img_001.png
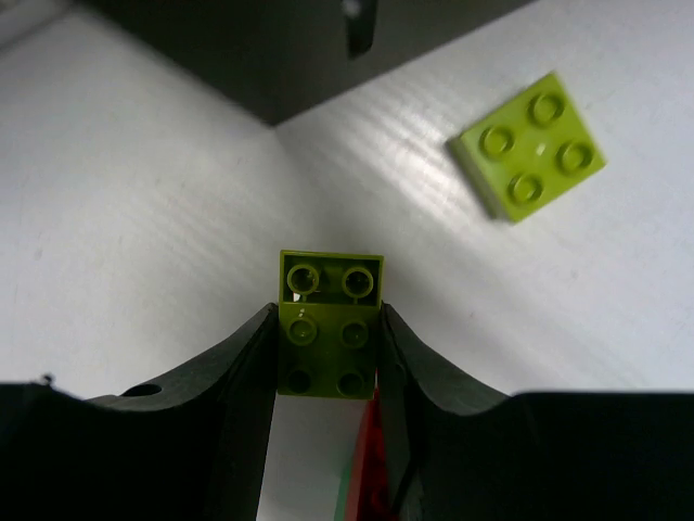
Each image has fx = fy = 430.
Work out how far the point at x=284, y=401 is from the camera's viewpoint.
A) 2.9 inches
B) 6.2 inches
B
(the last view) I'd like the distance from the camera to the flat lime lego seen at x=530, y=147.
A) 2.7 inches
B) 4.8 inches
B
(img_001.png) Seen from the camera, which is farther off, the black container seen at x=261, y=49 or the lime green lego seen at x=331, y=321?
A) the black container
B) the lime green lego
B
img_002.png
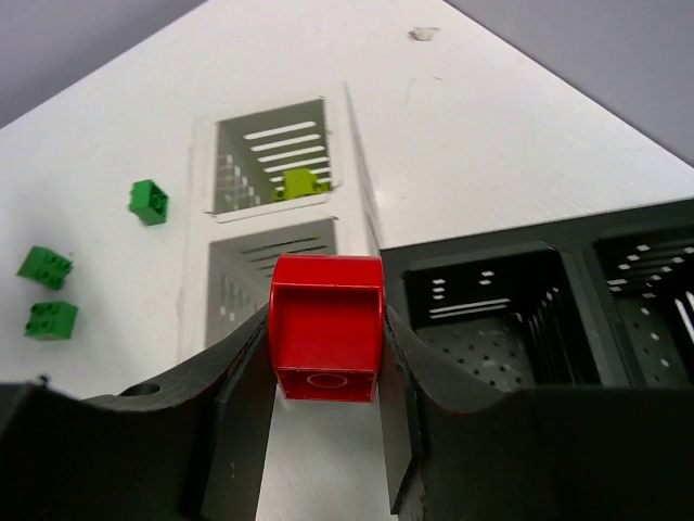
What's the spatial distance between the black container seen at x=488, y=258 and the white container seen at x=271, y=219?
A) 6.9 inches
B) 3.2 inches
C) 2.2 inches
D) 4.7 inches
D
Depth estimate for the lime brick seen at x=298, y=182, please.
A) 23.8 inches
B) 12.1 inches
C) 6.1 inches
B
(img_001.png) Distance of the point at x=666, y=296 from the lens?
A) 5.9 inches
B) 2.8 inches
A
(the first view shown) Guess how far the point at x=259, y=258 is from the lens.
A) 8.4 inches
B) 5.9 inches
B
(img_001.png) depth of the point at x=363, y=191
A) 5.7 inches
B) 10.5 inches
A
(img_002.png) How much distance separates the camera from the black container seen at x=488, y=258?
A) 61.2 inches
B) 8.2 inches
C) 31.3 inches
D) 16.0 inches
B
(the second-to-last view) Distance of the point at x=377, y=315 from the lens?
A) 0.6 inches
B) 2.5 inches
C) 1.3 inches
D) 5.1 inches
D
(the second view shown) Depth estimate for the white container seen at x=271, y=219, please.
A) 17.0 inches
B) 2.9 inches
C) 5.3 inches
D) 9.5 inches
D
